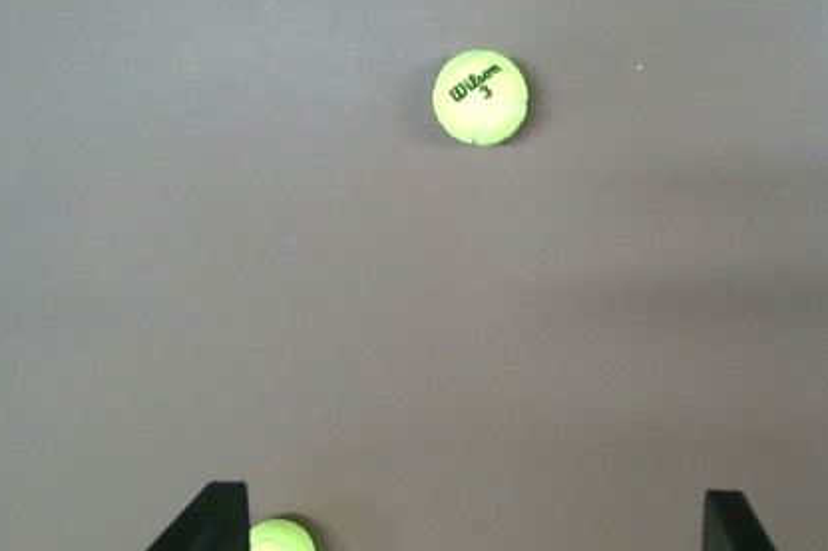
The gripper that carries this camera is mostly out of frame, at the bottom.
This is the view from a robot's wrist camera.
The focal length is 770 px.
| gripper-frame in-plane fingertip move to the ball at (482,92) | left by 0.8 inches / up by 5.2 inches |
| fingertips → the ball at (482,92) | 16.1 inches |
